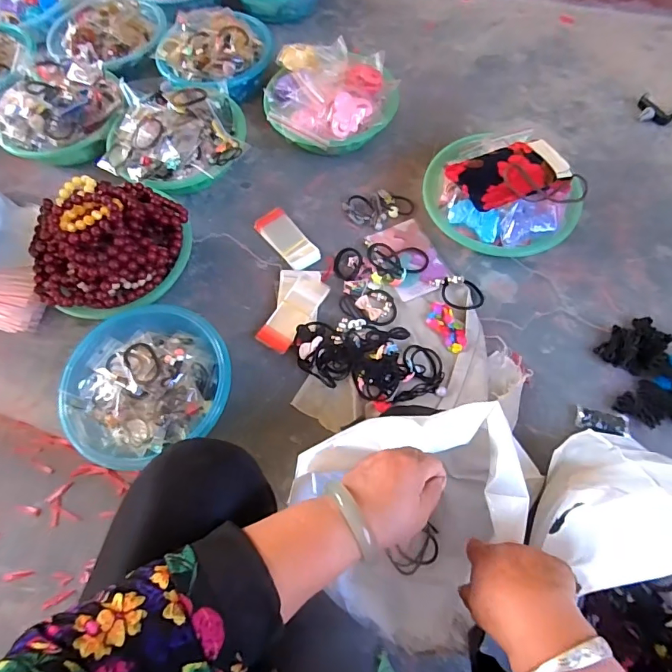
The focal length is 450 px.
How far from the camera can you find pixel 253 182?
83.3 centimetres

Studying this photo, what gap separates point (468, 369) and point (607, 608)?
0.319 meters

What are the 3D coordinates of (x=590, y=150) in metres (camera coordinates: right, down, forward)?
(0.469, -0.342, 0.835)

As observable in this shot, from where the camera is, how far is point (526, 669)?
296 millimetres

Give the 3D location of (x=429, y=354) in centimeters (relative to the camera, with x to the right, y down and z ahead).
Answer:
(14.0, 2.7, 67.9)

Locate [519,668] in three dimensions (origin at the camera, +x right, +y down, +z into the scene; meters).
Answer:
(0.121, 0.220, 0.300)

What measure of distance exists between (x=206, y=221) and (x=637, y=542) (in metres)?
0.735

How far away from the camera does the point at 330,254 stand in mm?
754

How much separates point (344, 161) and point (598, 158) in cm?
46.6

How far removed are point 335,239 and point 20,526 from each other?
748mm

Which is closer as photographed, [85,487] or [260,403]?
[260,403]

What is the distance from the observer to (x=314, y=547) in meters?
0.343

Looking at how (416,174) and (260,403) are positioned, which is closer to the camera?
(260,403)

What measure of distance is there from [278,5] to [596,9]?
718mm

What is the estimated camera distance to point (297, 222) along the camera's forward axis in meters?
0.786

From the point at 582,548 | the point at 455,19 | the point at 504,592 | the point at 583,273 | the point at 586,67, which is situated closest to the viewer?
the point at 504,592

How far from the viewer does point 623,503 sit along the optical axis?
42.9cm

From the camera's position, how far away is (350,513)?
1.189 ft

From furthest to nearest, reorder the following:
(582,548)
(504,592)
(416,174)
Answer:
1. (416,174)
2. (582,548)
3. (504,592)

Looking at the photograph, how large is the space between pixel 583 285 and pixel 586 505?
39.7 cm

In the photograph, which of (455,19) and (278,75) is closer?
(278,75)

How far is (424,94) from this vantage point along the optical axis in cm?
87.7

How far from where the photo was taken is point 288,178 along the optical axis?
83.6 centimetres
